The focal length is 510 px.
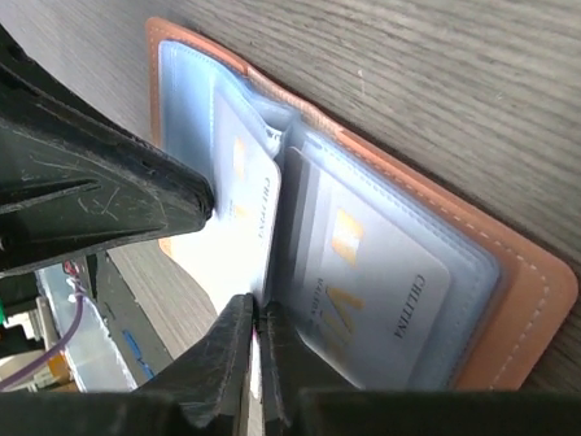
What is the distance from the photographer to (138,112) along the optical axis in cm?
23.6

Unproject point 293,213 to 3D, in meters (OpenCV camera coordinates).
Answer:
(0.001, -0.001, 0.134)

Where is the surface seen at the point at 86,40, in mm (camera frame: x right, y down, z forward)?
(-112, -97, 276)

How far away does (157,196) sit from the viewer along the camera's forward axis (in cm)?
16.5

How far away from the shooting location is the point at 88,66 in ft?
0.944

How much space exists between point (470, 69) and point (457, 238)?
3.0 centimetres

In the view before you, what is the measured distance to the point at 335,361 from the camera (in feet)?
0.435

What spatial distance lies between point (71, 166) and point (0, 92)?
1.15 inches

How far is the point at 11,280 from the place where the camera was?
0.973m

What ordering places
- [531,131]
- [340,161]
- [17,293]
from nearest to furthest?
[531,131] → [340,161] → [17,293]

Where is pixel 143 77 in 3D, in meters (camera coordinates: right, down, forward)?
(-0.064, -0.061, 0.220)

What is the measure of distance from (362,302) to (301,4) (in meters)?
0.072

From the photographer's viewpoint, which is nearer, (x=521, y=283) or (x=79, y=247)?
(x=521, y=283)

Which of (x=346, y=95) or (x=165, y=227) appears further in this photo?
(x=165, y=227)

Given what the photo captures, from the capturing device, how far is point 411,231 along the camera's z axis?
10.5 centimetres

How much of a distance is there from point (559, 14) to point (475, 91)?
0.017 m

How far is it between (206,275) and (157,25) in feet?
0.313

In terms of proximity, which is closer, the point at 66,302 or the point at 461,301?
the point at 461,301

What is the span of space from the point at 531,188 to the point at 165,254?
20.6cm

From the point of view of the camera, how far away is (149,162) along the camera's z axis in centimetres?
16.5

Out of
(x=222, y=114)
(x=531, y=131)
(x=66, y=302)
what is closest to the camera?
(x=531, y=131)

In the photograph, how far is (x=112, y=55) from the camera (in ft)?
0.810

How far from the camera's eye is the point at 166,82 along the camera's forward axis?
183 millimetres
